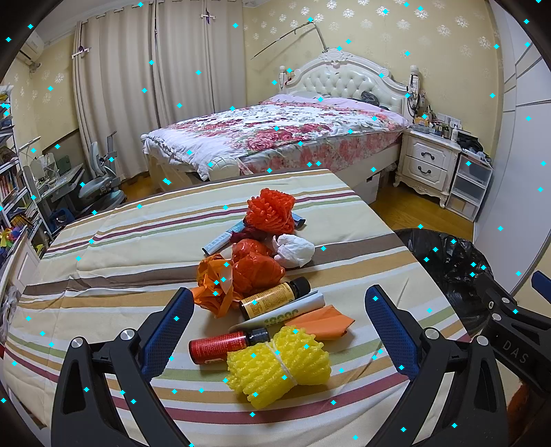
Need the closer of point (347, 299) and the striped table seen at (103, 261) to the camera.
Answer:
point (347, 299)
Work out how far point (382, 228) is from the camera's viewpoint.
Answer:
about 28.7 centimeters
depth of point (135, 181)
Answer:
about 231.3 centimeters
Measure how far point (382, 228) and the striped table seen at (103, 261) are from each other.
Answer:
about 45.5 centimeters
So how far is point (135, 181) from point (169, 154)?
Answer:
about 203.6 centimeters
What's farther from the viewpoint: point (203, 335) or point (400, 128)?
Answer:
point (400, 128)
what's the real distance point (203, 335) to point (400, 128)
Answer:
about 174.0 centimeters
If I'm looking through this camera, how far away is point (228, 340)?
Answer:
about 15.6 centimeters
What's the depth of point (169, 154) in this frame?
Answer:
about 86.1 centimeters
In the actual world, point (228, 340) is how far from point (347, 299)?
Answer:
about 12.4 centimeters
